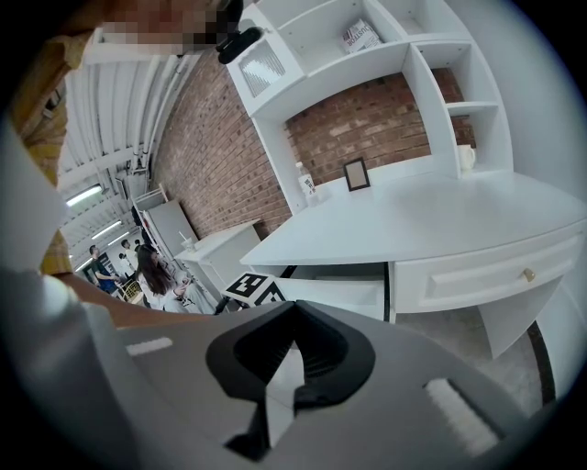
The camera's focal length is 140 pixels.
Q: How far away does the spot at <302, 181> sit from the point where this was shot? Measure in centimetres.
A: 62.2
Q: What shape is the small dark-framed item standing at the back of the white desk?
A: Rectangular
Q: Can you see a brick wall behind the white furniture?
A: Yes, there is a brick wall behind the white furniture.
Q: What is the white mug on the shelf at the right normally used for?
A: Holding drinks
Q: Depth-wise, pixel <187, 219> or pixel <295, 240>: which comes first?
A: pixel <295, 240>
